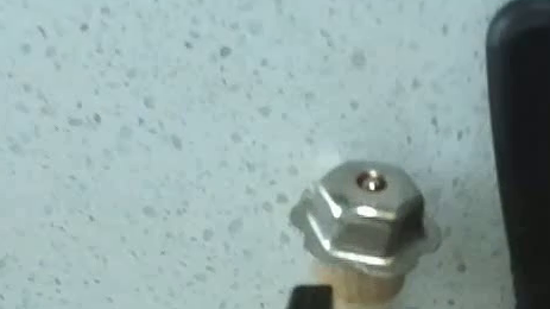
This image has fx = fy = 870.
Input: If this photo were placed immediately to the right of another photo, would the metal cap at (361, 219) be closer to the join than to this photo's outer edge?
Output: no
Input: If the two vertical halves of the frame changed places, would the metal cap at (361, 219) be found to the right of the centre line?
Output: no
